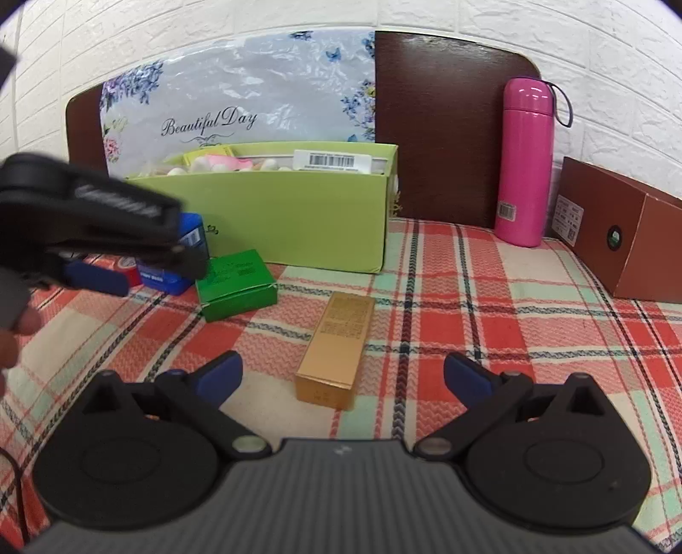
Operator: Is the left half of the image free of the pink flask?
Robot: Yes
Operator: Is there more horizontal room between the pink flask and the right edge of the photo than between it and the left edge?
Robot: No
